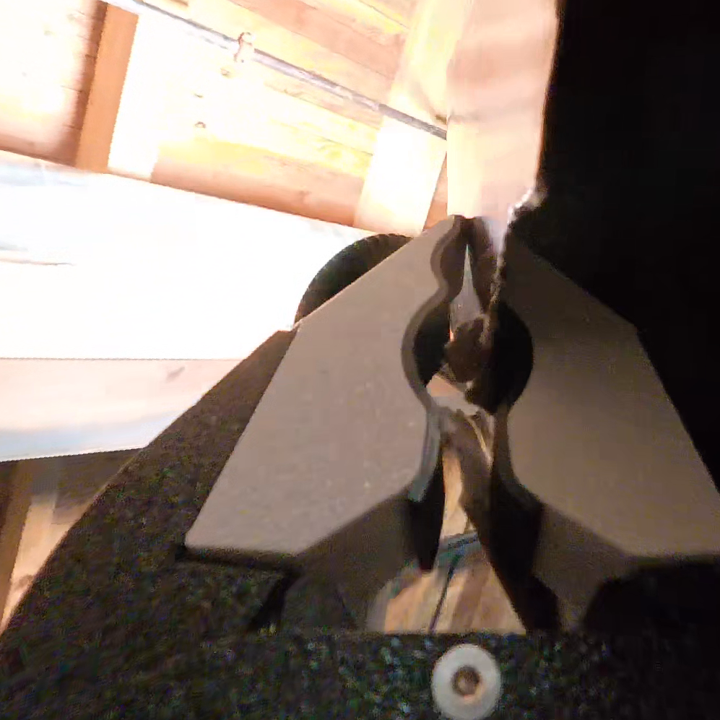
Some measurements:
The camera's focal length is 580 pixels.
1. The point at (102, 251) or the point at (545, 328), which one's closer?
the point at (545, 328)
2. Quick one: depth of the point at (87, 357)? No need to be exact.
~7 ft
3. depth of the point at (79, 120)
No need to be exact.
~7 ft
4. How far from the camera would you say the point at (115, 291) is? No need to be exact.
~7 ft
5. Determine whether the point at (431, 235) or the point at (596, 154) is closer to the camera.
the point at (431, 235)
6. Roughly how far is the point at (115, 291) from the point at (545, 328) in the actual scene? No need to be exact.
~7 ft
